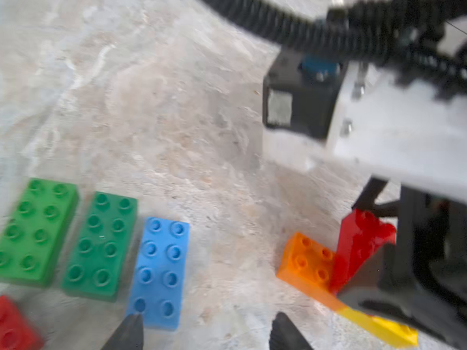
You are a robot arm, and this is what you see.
One person says the dark green brick seen at [21, 261] is left of the blue brick seen at [161, 260] in the camera view; another says right. Which word did the mistaken person use: right or left?
right
If a robot sorting these two by position mixed up its rule and ordered them left-to-right instead of right-to-left, which comes first, the blue brick seen at [161, 260] or the dark green brick seen at [21, 261]?
the dark green brick
